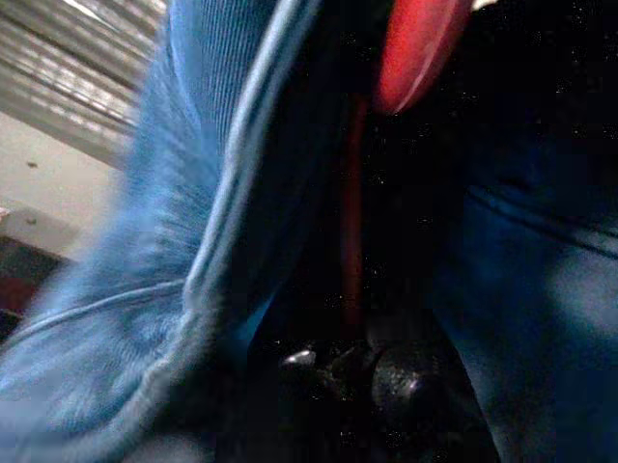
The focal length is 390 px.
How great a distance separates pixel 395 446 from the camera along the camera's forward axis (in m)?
0.057

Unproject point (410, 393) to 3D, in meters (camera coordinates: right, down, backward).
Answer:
(0.014, 0.024, -0.056)

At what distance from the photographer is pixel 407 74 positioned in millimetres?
55

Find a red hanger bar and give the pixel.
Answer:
[353, 221]

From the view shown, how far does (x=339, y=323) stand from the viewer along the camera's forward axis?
0.064m

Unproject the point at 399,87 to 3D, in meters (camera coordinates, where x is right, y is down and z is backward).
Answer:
(0.013, -0.020, -0.056)

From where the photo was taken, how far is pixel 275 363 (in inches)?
2.33

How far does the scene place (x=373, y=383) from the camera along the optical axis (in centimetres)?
6.0

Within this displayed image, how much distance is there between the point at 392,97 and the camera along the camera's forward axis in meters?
0.057

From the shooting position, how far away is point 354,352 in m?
0.062

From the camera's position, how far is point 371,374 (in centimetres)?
6.1

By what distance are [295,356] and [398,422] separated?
0.018m
